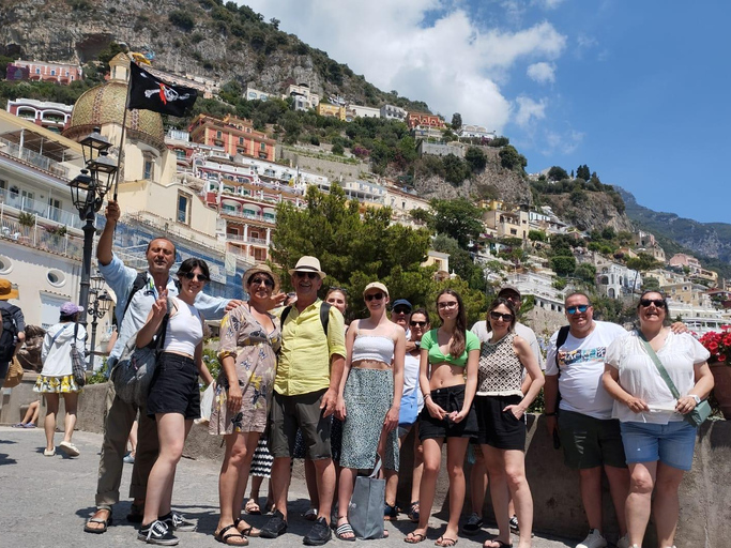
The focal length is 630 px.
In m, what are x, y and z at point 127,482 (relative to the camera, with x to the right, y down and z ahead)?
(-2.17, 1.90, 5.71)

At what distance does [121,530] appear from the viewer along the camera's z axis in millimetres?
3853

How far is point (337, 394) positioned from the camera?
14.0 ft

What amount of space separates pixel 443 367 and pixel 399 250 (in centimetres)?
1735

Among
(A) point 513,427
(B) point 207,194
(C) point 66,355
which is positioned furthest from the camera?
(B) point 207,194

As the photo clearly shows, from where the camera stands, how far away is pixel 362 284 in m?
20.1

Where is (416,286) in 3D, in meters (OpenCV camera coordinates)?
(1.70, 0.41, 20.74)

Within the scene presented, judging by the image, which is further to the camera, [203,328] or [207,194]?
[207,194]

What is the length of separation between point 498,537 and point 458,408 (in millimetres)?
894

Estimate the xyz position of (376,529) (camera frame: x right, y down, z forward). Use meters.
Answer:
(0.07, 1.71, 4.20)

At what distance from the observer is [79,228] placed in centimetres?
2942

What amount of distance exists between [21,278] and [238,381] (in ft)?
80.1

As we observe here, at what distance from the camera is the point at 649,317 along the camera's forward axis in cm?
420

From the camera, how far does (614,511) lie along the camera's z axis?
14.4 ft

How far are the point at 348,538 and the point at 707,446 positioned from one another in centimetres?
245

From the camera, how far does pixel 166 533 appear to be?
142 inches

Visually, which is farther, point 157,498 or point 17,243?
point 17,243

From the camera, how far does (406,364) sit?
5.31m

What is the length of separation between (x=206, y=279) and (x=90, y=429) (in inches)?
260

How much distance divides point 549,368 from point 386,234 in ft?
57.1

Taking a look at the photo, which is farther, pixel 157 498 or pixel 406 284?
pixel 406 284

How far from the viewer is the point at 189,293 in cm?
420

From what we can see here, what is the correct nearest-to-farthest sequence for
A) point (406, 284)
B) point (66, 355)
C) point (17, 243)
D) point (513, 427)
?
1. point (513, 427)
2. point (66, 355)
3. point (406, 284)
4. point (17, 243)
